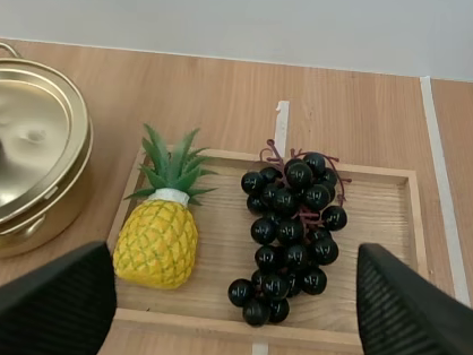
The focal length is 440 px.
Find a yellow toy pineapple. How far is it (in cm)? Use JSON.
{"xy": [154, 254], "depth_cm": 30.9}
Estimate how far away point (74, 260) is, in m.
0.098
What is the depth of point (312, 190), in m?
0.341
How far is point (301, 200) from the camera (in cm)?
34.9
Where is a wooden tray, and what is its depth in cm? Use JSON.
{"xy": [384, 198], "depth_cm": 41.0}
